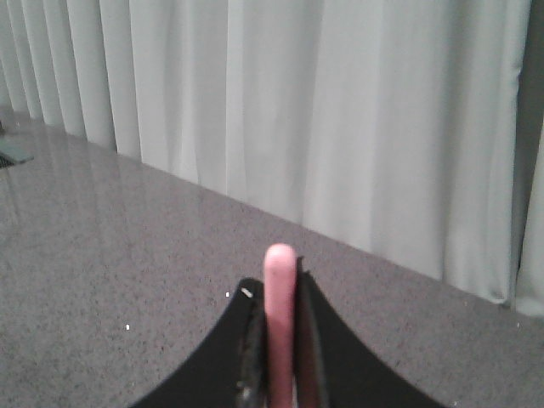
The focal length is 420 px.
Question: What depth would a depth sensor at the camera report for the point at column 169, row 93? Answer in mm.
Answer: 883

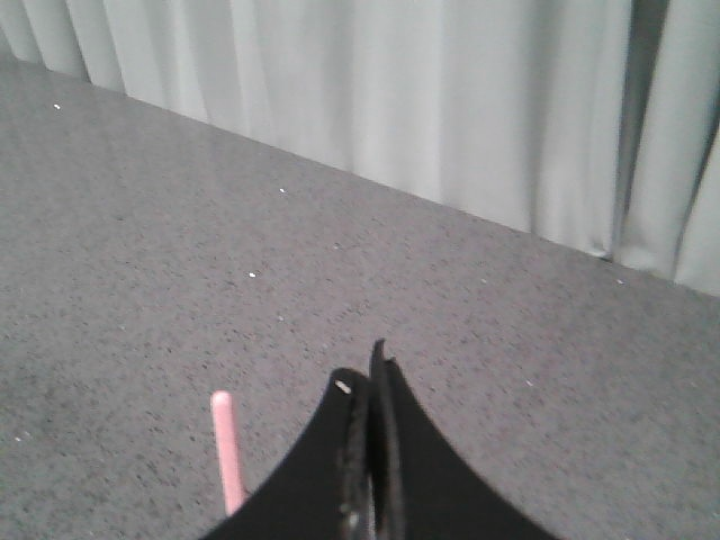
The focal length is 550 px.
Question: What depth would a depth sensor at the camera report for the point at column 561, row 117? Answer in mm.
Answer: 549

